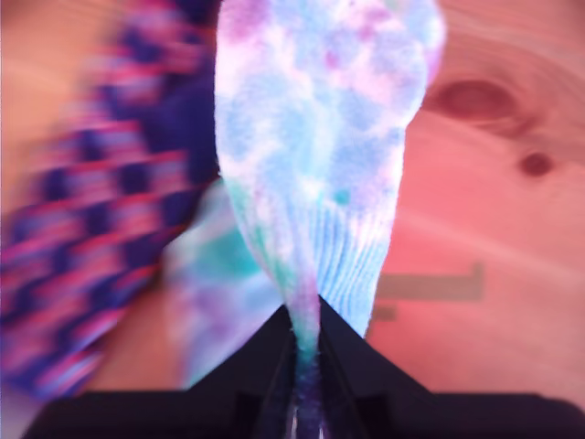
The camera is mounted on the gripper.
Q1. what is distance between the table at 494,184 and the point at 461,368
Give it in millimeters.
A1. 86

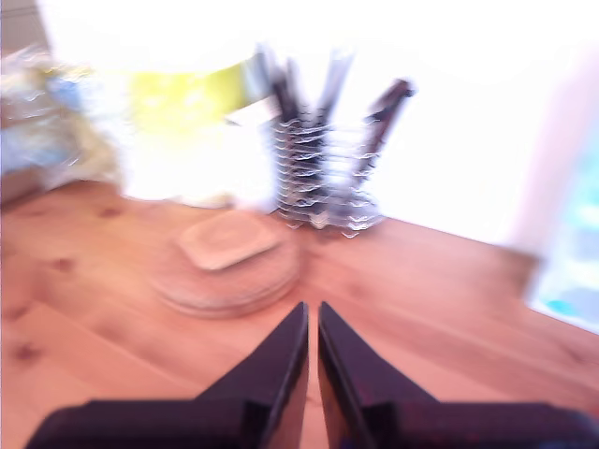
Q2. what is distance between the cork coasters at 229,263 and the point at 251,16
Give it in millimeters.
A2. 357

